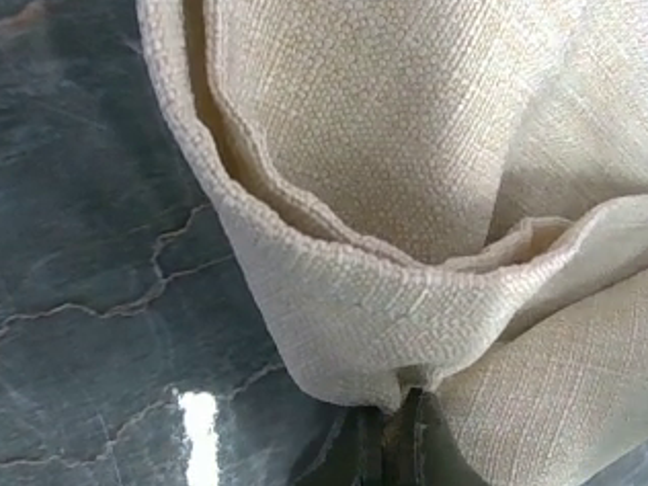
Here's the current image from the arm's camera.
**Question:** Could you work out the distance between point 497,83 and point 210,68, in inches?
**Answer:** 1.8 inches.

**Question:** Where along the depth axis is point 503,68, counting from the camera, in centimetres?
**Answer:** 12.4 centimetres.

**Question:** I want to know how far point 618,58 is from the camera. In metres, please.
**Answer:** 0.141 metres.

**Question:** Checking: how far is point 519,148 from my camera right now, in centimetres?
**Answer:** 14.0 centimetres.

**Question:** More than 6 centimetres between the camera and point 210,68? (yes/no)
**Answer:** Yes.

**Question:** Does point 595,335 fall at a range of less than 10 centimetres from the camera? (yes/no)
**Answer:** No.

